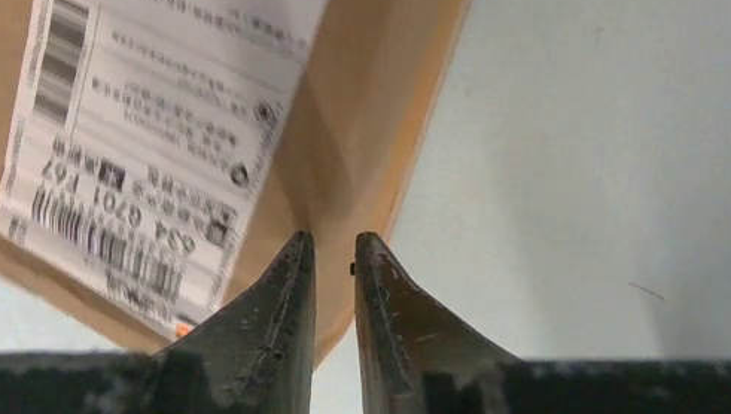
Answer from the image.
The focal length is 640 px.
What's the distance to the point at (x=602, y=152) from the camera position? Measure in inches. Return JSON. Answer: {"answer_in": 8.8}
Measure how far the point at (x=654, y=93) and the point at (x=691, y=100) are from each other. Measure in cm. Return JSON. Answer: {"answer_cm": 1.1}
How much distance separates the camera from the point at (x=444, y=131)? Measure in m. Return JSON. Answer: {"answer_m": 0.241}
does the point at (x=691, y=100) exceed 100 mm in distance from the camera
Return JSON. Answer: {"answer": true}
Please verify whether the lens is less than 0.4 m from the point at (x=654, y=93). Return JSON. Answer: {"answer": true}
